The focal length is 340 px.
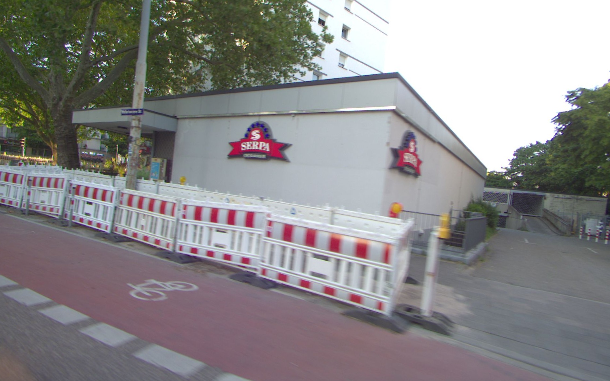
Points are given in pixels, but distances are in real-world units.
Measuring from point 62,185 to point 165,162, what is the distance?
17.4 feet

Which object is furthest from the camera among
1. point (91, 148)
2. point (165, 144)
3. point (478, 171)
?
point (91, 148)

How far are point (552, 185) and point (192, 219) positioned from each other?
186ft

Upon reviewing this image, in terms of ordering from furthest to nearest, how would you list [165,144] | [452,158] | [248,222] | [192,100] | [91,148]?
[91,148], [452,158], [165,144], [192,100], [248,222]

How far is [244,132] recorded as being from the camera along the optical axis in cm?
1162

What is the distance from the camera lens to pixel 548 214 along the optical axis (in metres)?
34.3

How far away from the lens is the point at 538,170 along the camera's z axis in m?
50.7

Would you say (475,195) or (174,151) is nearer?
(174,151)

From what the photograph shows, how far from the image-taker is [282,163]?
10615mm

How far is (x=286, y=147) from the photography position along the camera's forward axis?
34.3 ft

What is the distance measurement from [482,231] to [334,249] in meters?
8.75

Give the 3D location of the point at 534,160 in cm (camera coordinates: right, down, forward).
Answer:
(4215, -539, 6136)

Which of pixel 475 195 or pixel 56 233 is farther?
pixel 475 195

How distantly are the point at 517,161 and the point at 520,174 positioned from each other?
9.74 ft

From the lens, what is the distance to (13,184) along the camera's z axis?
968 centimetres

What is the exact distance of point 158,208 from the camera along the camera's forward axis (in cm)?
667

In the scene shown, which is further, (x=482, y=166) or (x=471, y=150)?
(x=482, y=166)

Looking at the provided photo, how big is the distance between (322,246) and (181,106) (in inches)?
430

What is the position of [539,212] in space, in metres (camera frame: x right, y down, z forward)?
(26.63, 2.40, 37.86)

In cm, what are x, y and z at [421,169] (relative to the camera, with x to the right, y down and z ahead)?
(396, -69, 1140)

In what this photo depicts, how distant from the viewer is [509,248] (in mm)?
13940

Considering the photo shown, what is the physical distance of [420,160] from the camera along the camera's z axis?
11102 millimetres

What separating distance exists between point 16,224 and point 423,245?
1065 cm
